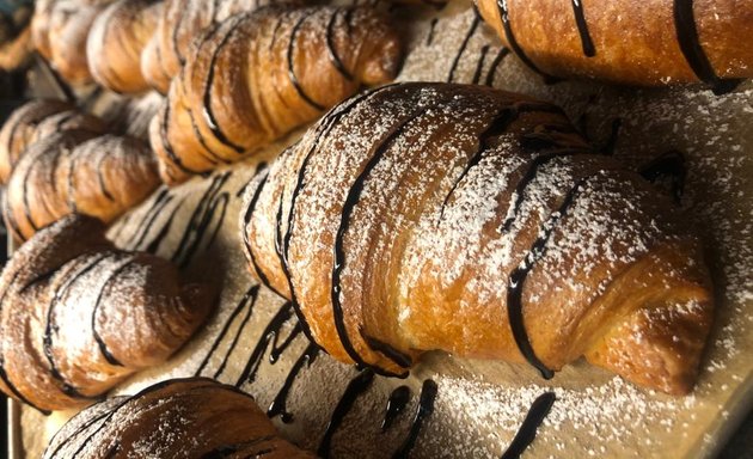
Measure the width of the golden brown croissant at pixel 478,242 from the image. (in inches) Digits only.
3.0
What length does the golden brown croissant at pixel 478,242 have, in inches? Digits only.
5.5
